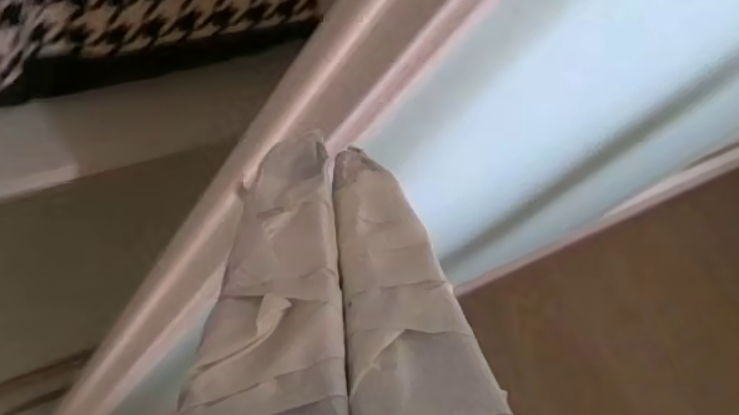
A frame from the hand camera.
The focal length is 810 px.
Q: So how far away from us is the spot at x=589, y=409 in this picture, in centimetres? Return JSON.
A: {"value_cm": 131.9}
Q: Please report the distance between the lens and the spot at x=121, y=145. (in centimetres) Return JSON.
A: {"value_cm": 45.3}
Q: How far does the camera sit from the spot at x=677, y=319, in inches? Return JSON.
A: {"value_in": 59.6}
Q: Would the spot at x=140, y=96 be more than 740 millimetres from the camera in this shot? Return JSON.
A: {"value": false}
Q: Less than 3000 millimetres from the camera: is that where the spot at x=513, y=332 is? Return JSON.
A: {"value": true}
